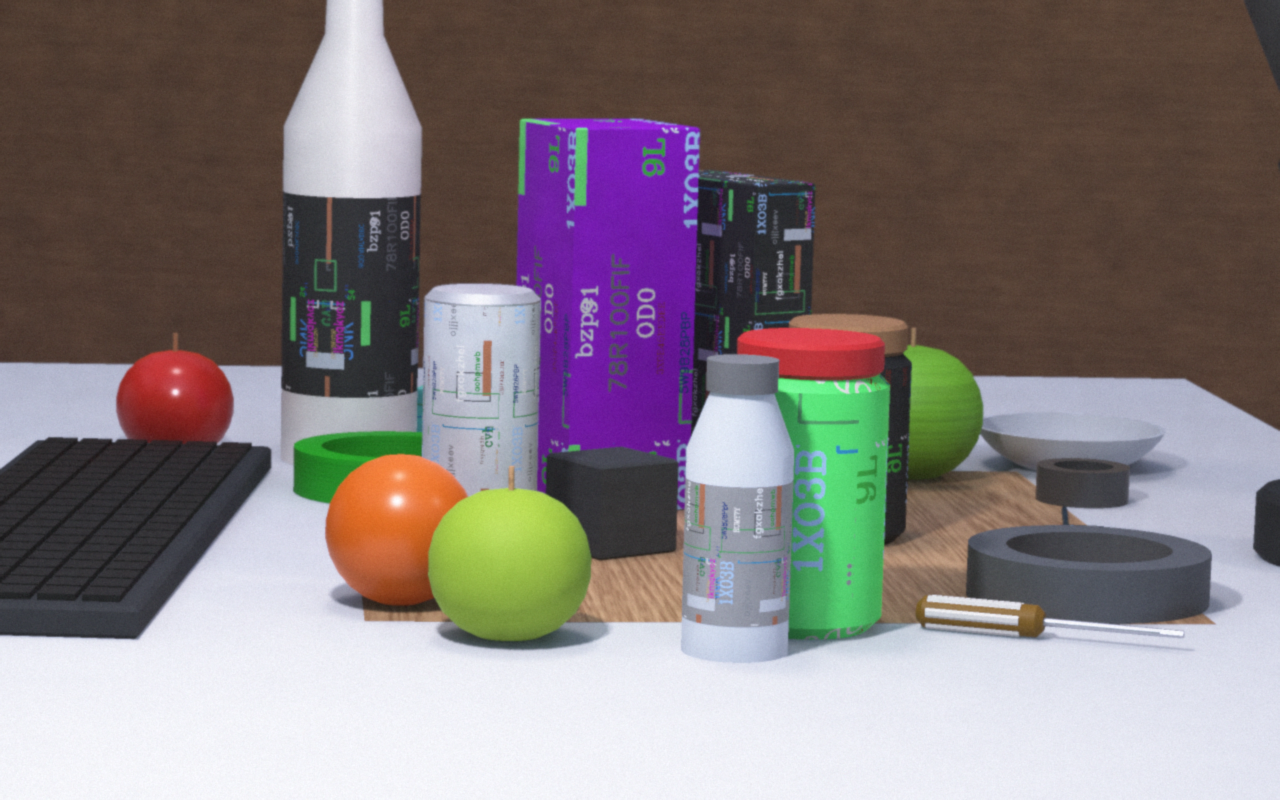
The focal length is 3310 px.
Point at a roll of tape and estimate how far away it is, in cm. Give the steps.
Position in the image: (1082, 483)
Edges: (1036, 483), (1128, 483)
Apparent span = 1128 - 1036 = 92 px
True span ≈ 4.9 cm
Depth = focal length · true span / apparent span = 3310 · 4.9 / 92 = 176.3 cm
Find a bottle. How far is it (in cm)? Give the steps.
Position in the image: (738, 517)
Edges: (733, 662), (743, 355)
Apparent span = √((743 - 733)² + (662 - 355)²) = 307 px
True span ≈ 12.7 cm
Depth = focal length · true span / apparent span = 3310 · 12.7 / 307 = 136.9 cm
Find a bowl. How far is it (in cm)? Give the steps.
Position in the image: (1037, 428)
Edges: (986, 441), (1159, 441)
Apparent span = 1159 - 986 = 173 px
True span ≈ 9.7 cm
Depth = focal length · true span / apparent span = 3310 · 9.7 / 173 = 185.6 cm
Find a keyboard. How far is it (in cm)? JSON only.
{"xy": [111, 528], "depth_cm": 154.1}
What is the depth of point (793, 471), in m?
1.381
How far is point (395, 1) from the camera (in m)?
4.503
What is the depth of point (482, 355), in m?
1.493
